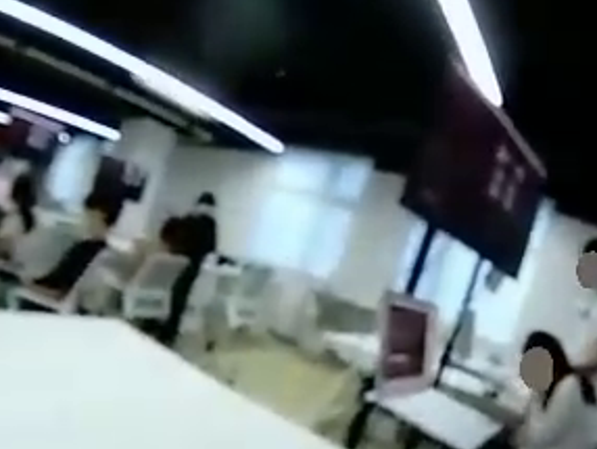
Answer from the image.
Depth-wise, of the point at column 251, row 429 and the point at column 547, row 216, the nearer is the point at column 251, row 429.
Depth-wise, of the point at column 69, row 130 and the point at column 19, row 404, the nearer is the point at column 19, row 404.
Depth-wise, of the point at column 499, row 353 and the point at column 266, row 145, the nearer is the point at column 499, row 353.
